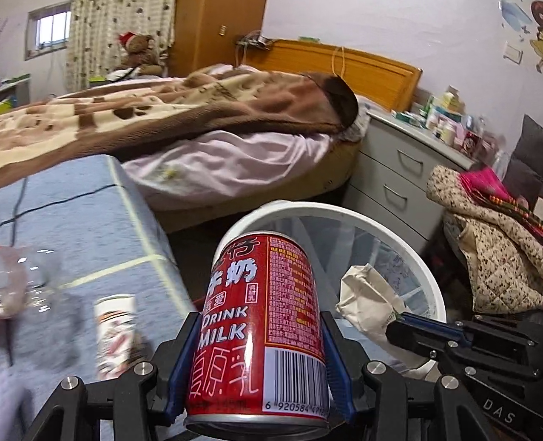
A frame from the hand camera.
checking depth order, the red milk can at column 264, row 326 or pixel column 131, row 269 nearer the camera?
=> red milk can at column 264, row 326
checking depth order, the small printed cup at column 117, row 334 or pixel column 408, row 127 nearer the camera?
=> small printed cup at column 117, row 334
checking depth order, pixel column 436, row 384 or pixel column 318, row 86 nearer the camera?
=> pixel column 436, row 384
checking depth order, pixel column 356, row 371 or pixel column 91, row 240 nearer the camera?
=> pixel column 356, row 371
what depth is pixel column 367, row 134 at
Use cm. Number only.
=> 85.0
